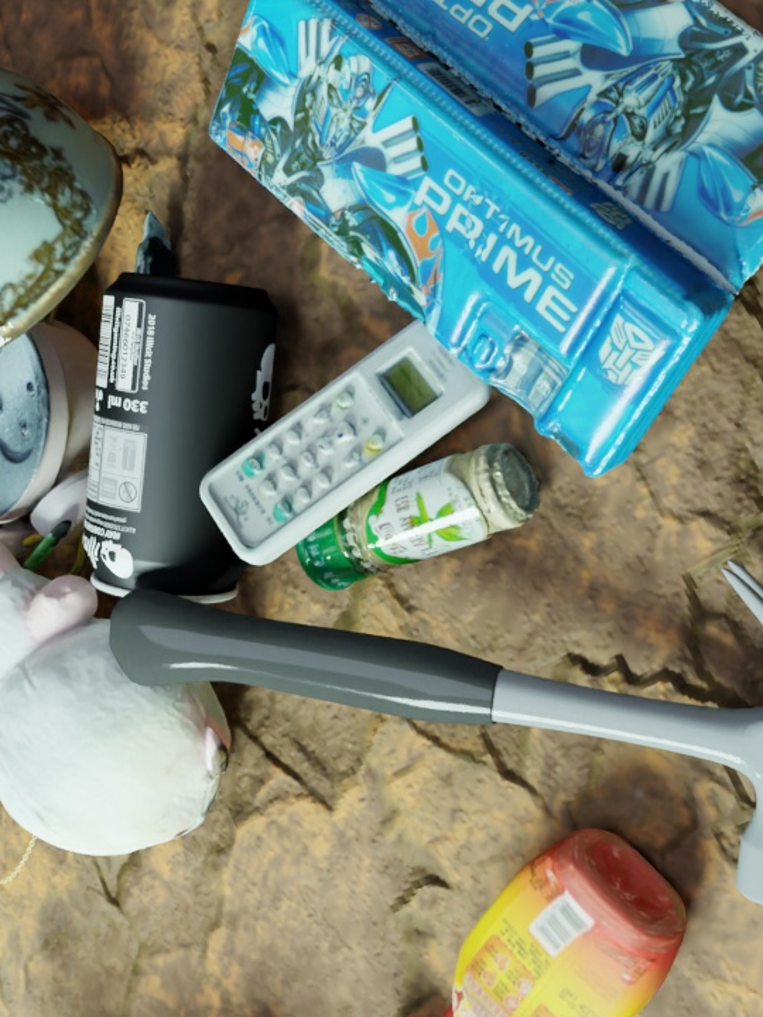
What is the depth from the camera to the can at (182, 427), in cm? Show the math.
Edges: (190, 279), (165, 592)
Real size across the view ≈ 14.8 cm
Size in pixels = √((190 - 165)² + (592 - 279)²) = 314 px
Focal length ≈ 1300 px
Depth = focal length · real size / size in pixels = 1300 · 14.8 / 314 = 61.3 cm
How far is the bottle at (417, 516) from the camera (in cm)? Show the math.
Edges: (298, 561), (534, 473)
Real size across the view ≈ 11.1 cm
Size in pixels = √((534 - 298)² + (561 - 473)²) = 252 px
Depth = focal length · real size / size in pixels = 1300 · 11.1 / 252 = 57.3 cm
